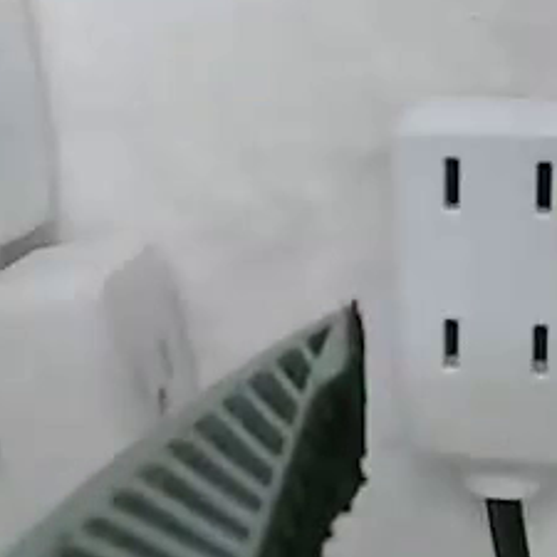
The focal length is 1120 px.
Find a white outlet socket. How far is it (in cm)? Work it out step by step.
Pixel: (503, 280)
Opposite edges: (505, 100), (505, 498)
Span in pixels = 498 - 100 = 398 px
True span: about 5.4 cm
Distance from the camera = focal length * true span / span in pixels = 1120 * 5.4 / 398 = 15.2 cm
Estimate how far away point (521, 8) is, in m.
0.139
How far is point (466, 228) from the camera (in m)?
0.138
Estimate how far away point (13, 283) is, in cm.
14.3
